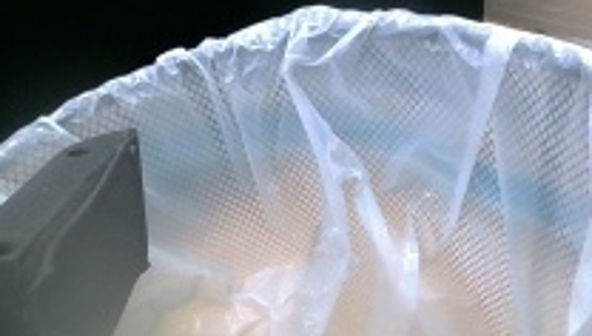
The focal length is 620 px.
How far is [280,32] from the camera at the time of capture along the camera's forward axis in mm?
266

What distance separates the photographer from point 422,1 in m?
1.34

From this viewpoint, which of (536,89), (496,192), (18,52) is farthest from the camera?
(18,52)

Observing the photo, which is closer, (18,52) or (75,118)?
(75,118)

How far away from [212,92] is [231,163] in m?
0.04

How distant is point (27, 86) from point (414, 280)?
0.80 m

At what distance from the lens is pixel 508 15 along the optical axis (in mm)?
1722

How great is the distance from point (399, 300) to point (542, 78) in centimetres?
13.3

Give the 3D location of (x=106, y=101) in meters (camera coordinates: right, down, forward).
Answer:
(-0.076, -0.027, 0.250)

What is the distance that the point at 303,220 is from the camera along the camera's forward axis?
0.979 feet

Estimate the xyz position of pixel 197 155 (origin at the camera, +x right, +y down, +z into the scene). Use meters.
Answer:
(-0.043, -0.006, 0.275)

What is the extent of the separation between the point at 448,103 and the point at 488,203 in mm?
46

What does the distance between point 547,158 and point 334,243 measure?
110 millimetres

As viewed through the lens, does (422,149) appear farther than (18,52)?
No

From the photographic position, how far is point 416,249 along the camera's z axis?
0.953 ft

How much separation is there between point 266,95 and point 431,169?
0.259ft

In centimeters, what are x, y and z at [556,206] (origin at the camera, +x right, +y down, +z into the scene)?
(9.7, 1.4, 22.7)

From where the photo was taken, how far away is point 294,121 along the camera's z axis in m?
0.28

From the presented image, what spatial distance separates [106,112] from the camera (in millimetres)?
251

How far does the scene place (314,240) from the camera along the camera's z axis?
0.30m

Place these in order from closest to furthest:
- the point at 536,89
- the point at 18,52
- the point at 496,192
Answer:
the point at 536,89, the point at 496,192, the point at 18,52

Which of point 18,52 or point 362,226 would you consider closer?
point 362,226

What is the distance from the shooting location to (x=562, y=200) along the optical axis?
0.732 ft
